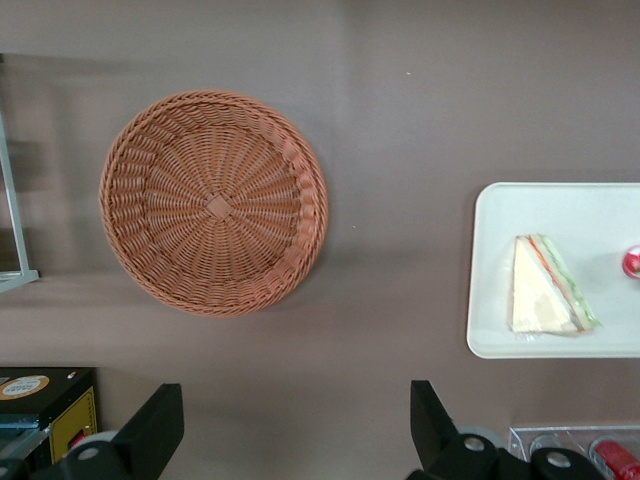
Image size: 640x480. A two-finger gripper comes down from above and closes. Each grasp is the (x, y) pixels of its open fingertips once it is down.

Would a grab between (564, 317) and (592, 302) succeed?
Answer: Yes

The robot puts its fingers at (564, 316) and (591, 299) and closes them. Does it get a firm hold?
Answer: Yes

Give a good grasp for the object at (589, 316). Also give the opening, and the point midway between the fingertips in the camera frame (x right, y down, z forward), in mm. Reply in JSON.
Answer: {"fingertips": [[566, 313], [589, 300]], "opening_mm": 38, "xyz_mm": [376, 90, 567]}

